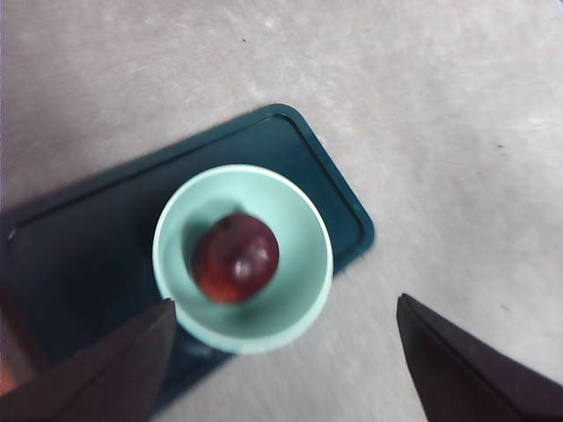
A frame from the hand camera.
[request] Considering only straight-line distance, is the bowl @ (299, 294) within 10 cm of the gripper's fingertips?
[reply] No
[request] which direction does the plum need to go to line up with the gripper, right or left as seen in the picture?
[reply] Right
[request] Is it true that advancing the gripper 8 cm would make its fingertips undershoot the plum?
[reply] Yes
